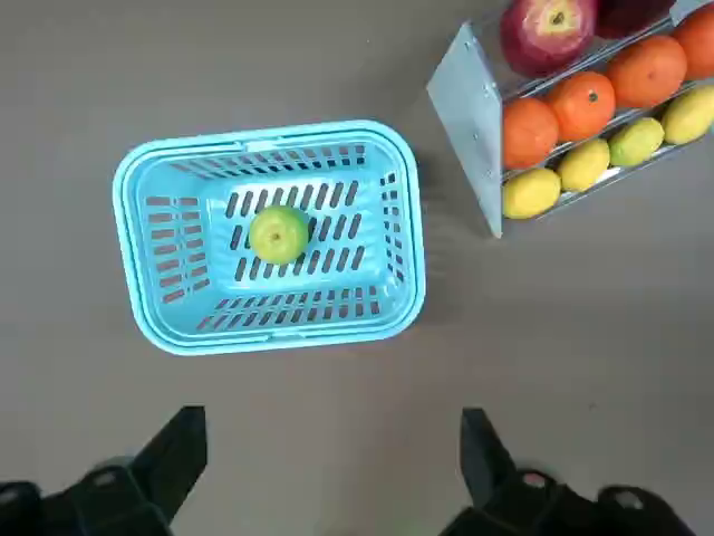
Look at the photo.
Before approaching the green apple, the arm must first move 10.7 centimeters to the left and 4.9 centimeters up.
Before approaching the blue basket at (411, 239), the arm must first move 5.8 centimeters to the right and 4.8 centimeters up.
The approach depth from the fingertips to the green apple is about 42.3 centimeters.
Only counting the approach direction, the blue basket is forward of the fingertip plane by 31.3 centimeters.
